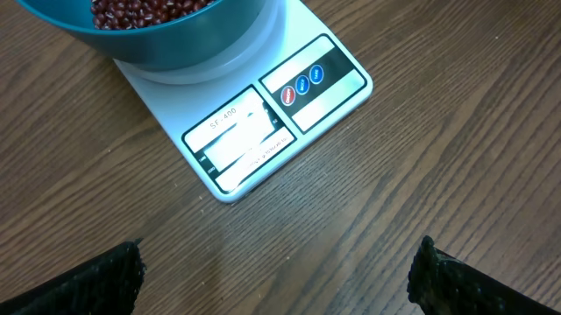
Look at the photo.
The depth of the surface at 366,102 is 23 centimetres.
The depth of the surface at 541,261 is 20 centimetres.
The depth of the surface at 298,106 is 22 centimetres.
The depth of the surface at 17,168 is 23 centimetres.
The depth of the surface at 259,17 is 21 centimetres.
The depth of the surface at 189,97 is 22 centimetres.
